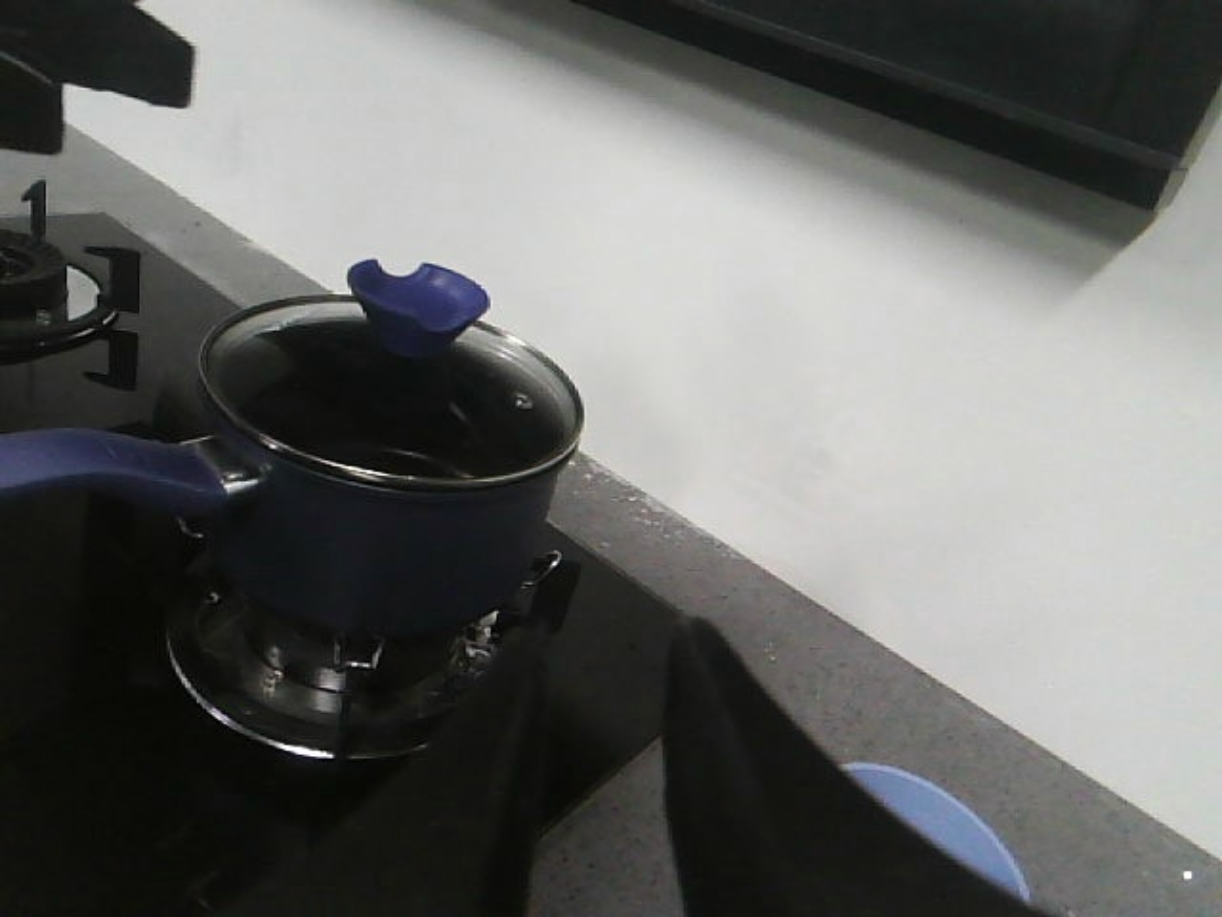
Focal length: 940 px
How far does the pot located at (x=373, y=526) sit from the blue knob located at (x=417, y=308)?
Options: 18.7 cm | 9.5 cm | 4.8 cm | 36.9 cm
9.5 cm
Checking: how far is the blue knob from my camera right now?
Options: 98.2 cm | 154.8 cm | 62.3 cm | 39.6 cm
39.6 cm
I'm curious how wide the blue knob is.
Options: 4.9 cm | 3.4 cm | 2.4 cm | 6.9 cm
4.9 cm
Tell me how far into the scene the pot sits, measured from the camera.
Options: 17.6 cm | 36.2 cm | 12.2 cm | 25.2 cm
36.2 cm
